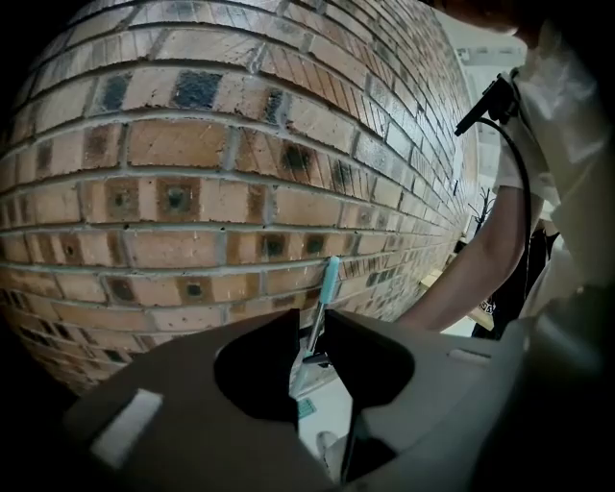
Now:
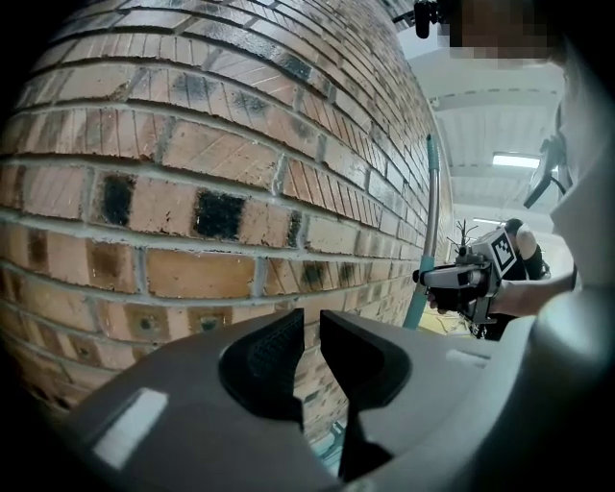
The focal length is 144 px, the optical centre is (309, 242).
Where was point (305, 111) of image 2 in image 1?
[289, 16]
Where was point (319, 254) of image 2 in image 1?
[304, 138]
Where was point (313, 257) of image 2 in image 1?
[297, 139]
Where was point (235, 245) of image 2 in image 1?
[209, 113]
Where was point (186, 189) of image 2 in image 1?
[172, 72]
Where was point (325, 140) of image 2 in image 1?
[311, 37]
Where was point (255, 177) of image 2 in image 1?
[233, 58]
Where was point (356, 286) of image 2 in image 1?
[355, 199]
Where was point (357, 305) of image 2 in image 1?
[357, 224]
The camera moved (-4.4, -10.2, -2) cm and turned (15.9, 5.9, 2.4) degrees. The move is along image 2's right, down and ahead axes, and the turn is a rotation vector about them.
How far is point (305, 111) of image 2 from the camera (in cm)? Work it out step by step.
Match in image 1: (289, 16)
Lens distortion: too large to triangulate
Estimated depth ≈ 15.9 cm
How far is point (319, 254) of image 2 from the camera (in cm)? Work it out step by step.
Match in image 1: (304, 138)
Lens distortion: too large to triangulate
Estimated depth ≈ 21.2 cm
